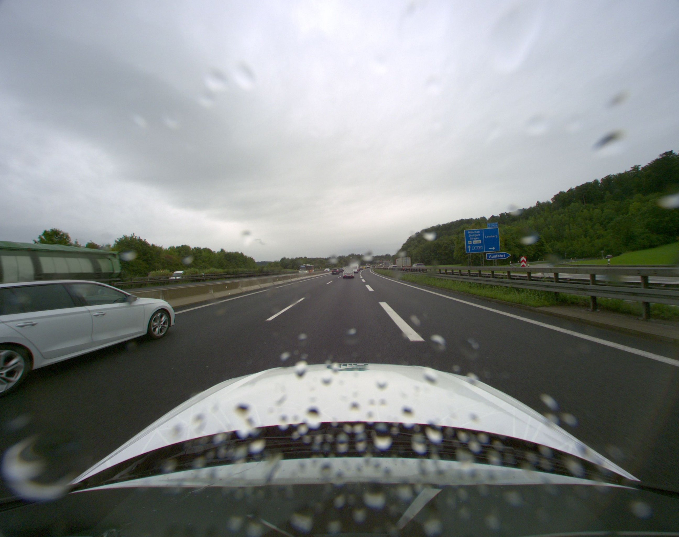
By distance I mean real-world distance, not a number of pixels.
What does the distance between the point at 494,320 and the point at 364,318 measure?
3.63 meters

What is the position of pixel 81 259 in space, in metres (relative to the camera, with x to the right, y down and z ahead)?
(-15.55, -0.46, 15.04)

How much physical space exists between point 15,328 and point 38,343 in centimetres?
37

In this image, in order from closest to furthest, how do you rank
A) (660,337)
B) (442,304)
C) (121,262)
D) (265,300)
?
(660,337)
(442,304)
(265,300)
(121,262)

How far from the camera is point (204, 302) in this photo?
12.5 m

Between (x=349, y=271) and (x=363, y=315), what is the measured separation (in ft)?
96.1

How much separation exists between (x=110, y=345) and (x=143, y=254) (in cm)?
6862

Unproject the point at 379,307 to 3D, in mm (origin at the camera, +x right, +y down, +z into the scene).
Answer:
(1384, 1561, 9981)

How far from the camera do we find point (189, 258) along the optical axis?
256 ft

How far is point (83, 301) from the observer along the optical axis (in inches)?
167

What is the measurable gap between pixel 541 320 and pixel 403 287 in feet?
42.5

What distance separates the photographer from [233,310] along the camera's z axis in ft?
32.2

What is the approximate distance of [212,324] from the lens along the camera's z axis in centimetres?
719

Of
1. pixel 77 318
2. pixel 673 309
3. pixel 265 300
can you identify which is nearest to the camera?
pixel 77 318

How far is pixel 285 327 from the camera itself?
21.7 feet

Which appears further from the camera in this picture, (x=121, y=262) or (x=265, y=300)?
(x=121, y=262)

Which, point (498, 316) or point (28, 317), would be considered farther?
point (498, 316)

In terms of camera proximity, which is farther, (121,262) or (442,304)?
(121,262)

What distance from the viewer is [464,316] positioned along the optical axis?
787 cm

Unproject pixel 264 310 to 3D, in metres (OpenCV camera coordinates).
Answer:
(-2.97, 1.61, 9.52)

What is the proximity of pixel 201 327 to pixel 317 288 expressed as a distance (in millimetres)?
12825

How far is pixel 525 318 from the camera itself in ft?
23.9

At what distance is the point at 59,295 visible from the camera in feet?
12.9
